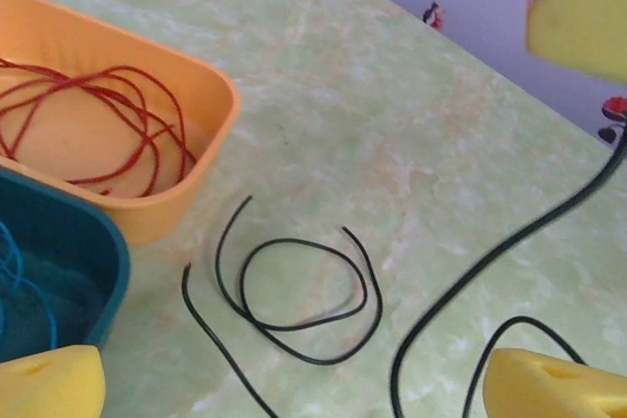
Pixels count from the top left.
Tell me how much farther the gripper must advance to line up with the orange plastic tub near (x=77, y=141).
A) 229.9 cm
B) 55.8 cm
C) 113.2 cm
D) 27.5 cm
D)
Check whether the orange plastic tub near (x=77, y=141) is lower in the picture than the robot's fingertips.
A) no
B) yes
A)
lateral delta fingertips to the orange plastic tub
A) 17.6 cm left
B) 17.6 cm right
A)
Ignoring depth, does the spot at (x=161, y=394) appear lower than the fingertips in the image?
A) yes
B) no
A)
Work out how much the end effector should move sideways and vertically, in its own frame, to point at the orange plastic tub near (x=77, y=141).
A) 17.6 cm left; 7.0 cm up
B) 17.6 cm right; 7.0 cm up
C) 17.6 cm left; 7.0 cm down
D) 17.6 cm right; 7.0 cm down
C)
